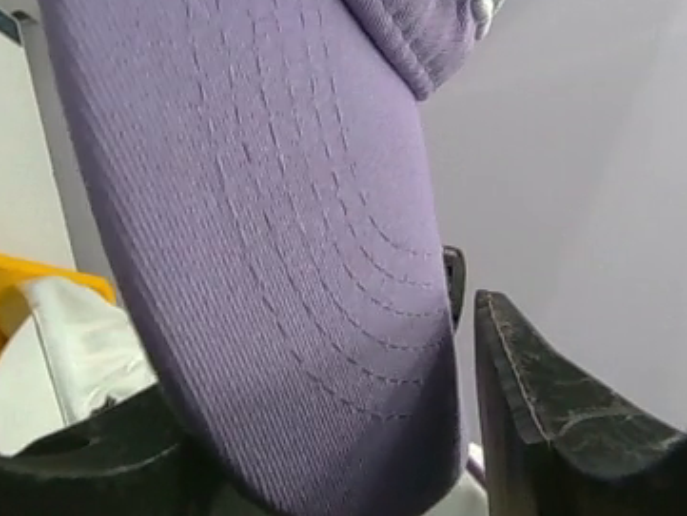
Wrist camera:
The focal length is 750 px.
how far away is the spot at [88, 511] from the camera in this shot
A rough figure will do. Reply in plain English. The camera depth at the spot at [88, 511] is 5 centimeters.
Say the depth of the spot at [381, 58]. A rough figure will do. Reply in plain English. Measured from the camera, the spot at [381, 58] is 11 centimeters away.
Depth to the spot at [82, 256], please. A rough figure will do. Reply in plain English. In this image, the depth of the spot at [82, 256] is roughly 90 centimeters.
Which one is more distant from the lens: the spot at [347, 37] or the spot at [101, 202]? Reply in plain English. Of the spot at [347, 37] and the spot at [101, 202], the camera is farther from the spot at [347, 37].
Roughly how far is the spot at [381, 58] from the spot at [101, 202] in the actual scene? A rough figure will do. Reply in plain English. Measured in 3D, the distance from the spot at [381, 58] to the spot at [101, 202] is 5 centimeters.
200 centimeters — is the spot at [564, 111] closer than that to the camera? yes
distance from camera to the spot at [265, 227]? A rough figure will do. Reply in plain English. The camera's distance to the spot at [265, 227] comes out to 9 centimeters.
